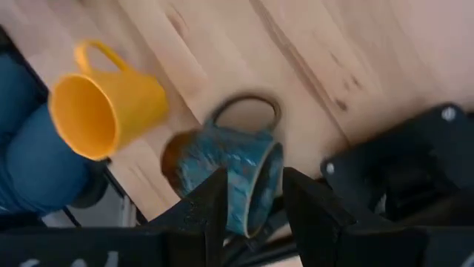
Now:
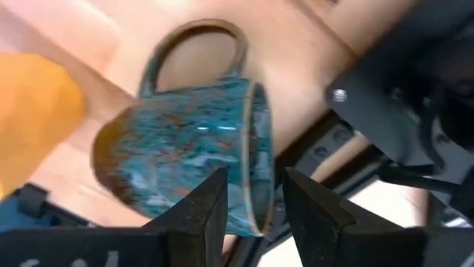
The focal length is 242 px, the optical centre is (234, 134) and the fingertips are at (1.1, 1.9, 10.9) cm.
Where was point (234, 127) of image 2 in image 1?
[255, 164]
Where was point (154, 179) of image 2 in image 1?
[197, 176]
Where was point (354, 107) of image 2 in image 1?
[339, 181]
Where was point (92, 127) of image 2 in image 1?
[164, 131]
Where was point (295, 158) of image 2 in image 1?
[280, 207]
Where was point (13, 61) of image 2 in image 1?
[137, 77]
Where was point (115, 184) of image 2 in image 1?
[173, 170]
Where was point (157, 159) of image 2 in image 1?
[206, 165]
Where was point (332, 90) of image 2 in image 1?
[327, 163]
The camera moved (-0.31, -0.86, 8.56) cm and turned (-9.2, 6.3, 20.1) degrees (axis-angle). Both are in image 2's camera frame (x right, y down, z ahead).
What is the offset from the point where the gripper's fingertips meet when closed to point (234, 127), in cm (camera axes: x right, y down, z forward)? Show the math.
Match in image 1: (255, 164)
Lens distortion: small
With the camera's turn undone = (255, 164) rotated by (9.2, -6.3, -20.1) degrees = (231, 121)
Parallax in y = 121 - 127 = -6 px, too small to triangulate
Estimated depth ≈ 11.3 cm
Right of the camera = (x - centre x) * depth / focal length = (234 - 234) * 11.3 / 242 = 0.0 cm
Down from the camera = (y - centre y) * depth / focal length = (127 - 134) * 11.3 / 242 = -0.3 cm
Offset = (right, down, depth) - fingertips = (0.0, -0.3, 11.3) - (1.1, 1.9, 10.9) = (-1.1, -2.2, 0.4) cm
Between the fingers? no
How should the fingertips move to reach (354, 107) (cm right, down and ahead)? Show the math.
Match in image 1: (339, 181)
Lens distortion: small
With the camera's turn undone = (339, 181) rotated by (9.2, -6.3, -20.1) degrees = (311, 109)
Parallax in x = 311 - 354 = -43 px
Pixels from centre = 311 - 234 = 77 px
Depth = (focal length * move right - pixels from centre * move ahead) / parallax = (242 * (-0.31) - 77 * 8.56) / (-43) = (-75.02 - 659.12) / (-43) = -734.14 / (-43) = 17.1 cm
Right of the camera = (x - centre x) * depth / focal length = (354 - 234) * 17.1 / 242 = 8.5 cm
Down from the camera = (y - centre y) * depth / focal length = (107 - 134) * 17.1 / 242 = -1.9 cm
Offset = (right, down, depth) - fingertips = (8.5, -1.9, 17.1) - (1.1, 1.9, 10.9) = (7.4, -3.8, 6.2) cm
Between the fingers? no
